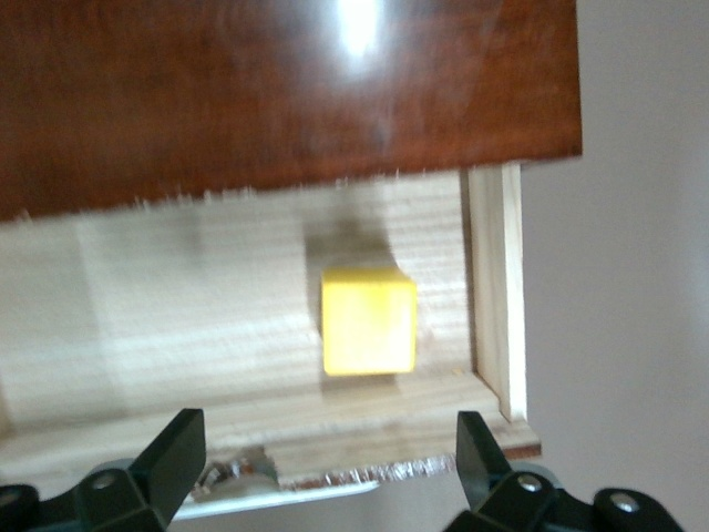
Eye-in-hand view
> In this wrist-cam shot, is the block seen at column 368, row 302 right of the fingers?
Yes.
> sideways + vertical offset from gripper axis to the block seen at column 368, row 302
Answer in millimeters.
Right by 16 mm, then up by 41 mm.
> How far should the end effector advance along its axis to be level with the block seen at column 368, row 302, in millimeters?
Around 64 mm.
